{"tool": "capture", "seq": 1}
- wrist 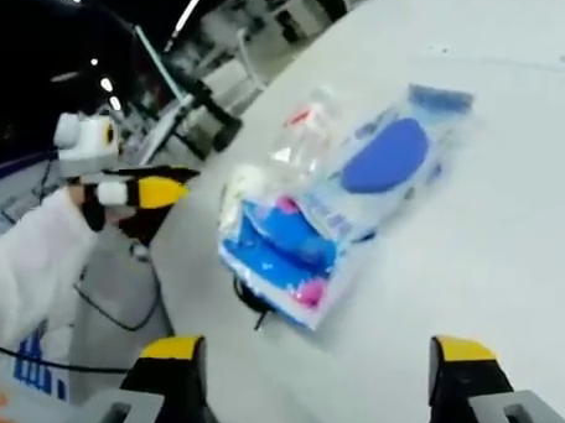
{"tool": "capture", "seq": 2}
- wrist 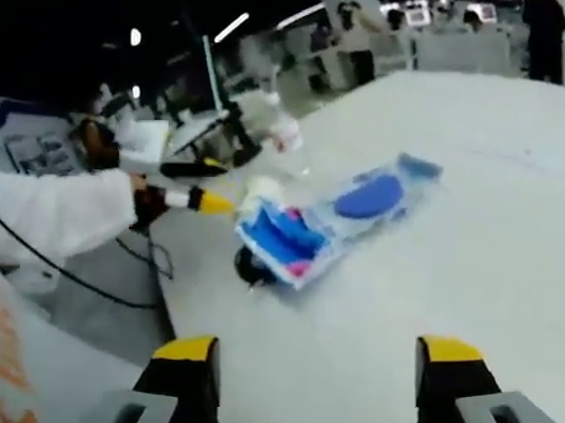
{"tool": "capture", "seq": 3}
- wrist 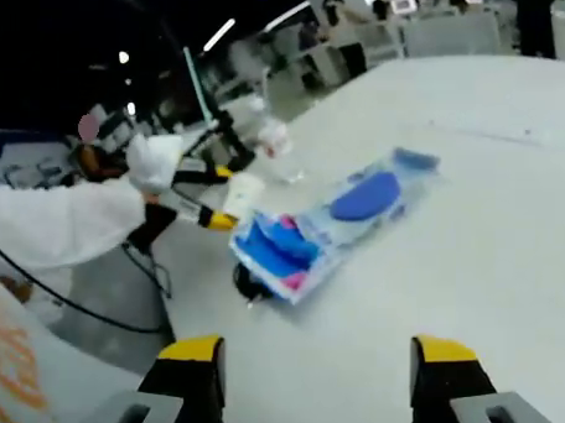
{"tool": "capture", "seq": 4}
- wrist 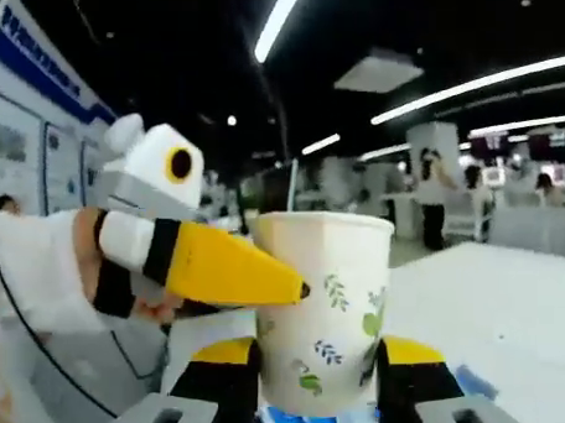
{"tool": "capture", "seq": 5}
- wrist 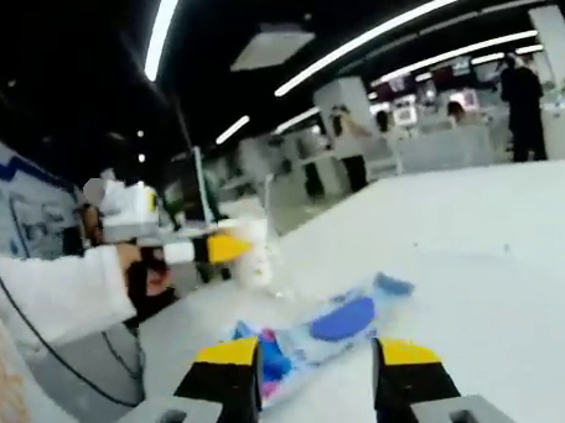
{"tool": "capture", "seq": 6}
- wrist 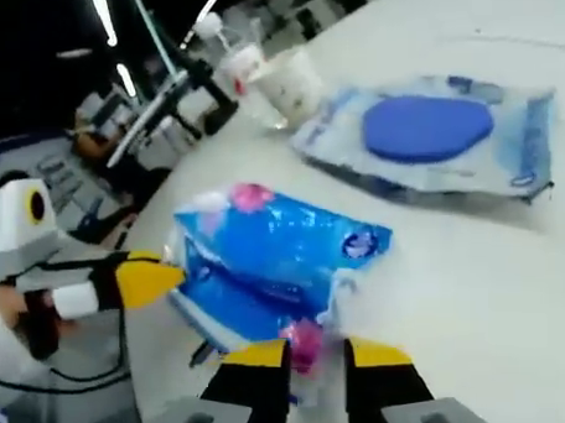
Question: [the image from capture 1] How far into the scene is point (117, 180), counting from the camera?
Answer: 22.2 cm

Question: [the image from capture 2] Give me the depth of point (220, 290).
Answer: 36.8 cm

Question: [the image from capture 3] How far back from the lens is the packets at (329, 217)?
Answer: 36.7 cm

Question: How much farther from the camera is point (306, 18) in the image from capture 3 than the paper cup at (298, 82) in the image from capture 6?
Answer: 330.6 cm

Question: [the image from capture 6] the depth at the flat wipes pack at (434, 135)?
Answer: 14.5 cm

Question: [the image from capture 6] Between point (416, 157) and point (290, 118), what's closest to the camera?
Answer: point (416, 157)

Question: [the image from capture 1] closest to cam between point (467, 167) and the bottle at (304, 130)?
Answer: point (467, 167)

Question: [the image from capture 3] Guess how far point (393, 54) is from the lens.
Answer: 230.5 cm

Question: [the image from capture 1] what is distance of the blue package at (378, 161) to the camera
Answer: 25.3 cm

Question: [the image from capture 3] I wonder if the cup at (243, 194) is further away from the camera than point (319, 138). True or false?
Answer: false

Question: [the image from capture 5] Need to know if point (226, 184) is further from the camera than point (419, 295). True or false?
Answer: true

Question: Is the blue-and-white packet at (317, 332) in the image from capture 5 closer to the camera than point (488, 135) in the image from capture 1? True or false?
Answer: false

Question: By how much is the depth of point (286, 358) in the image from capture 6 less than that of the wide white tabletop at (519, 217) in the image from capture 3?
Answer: 11.4 cm

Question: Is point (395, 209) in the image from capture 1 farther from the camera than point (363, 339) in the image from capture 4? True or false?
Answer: true

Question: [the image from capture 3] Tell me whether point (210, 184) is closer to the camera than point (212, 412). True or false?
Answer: false

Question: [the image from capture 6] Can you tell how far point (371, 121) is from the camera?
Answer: 19.6 cm

